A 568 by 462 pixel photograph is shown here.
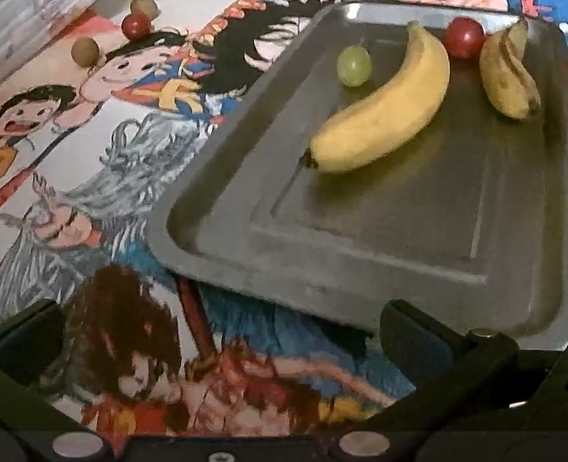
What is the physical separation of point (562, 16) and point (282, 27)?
0.245m

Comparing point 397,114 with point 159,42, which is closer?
point 397,114

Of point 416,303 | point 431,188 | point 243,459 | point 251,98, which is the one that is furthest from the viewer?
point 251,98

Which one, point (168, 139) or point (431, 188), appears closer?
point (431, 188)

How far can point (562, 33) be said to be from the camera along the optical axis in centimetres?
30.3

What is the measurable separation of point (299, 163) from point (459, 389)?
0.686 feet

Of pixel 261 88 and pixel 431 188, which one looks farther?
pixel 261 88

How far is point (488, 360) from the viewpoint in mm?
79

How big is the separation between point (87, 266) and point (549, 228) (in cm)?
22.5

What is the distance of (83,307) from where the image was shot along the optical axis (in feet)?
0.685

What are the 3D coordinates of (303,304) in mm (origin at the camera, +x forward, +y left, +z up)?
(190, -8, -29)

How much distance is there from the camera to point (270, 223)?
0.242 meters

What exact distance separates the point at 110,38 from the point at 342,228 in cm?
33.6

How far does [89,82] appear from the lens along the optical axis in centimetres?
37.8

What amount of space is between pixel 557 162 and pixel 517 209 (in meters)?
0.040

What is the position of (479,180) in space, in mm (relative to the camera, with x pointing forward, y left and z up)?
(239, -102, 24)

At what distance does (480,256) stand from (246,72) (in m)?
0.224

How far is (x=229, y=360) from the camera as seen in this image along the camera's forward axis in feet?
0.640

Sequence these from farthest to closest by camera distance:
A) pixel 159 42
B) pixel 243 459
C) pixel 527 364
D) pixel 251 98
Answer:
1. pixel 159 42
2. pixel 251 98
3. pixel 527 364
4. pixel 243 459

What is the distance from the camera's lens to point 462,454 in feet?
0.178

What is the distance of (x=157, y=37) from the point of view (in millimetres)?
418

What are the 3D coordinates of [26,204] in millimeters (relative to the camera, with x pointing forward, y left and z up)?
(270, 157, 14)

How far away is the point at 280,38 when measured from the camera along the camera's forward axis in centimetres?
37.7
